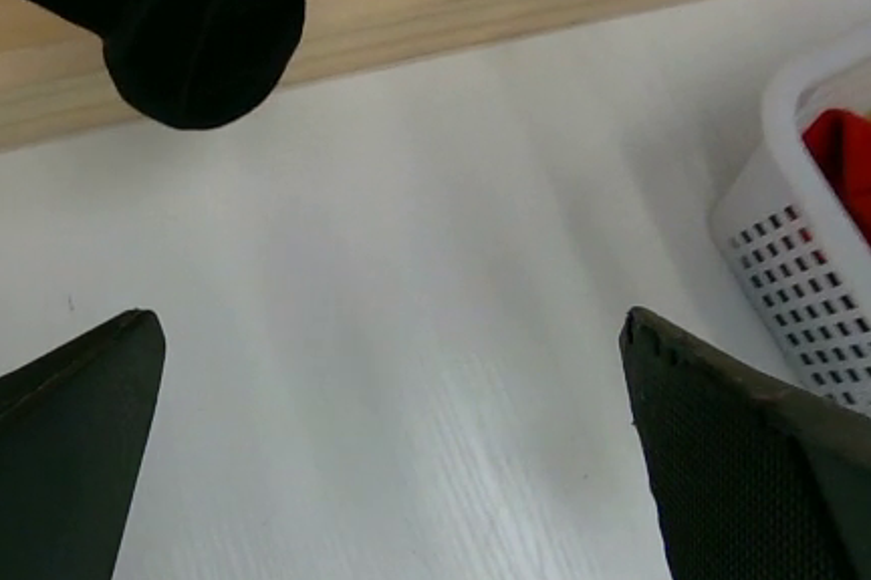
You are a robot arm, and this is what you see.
The straight-line distance between the gripper tips and the white basket at pixel (853, 339) is 26 centimeters.
